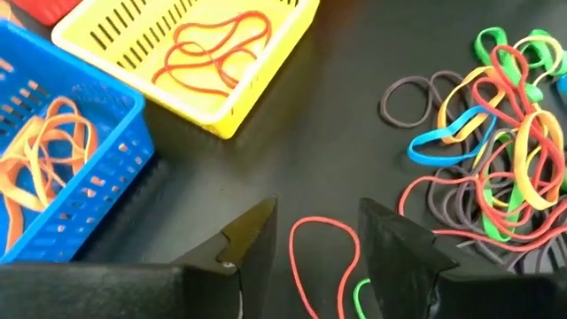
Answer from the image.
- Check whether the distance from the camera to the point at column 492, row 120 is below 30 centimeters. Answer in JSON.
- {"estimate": true}
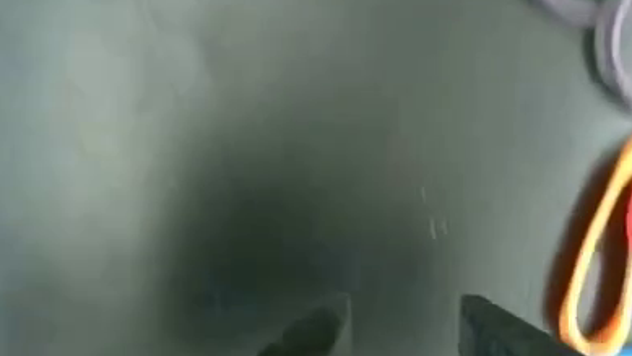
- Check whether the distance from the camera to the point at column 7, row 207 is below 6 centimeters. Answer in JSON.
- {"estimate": false}
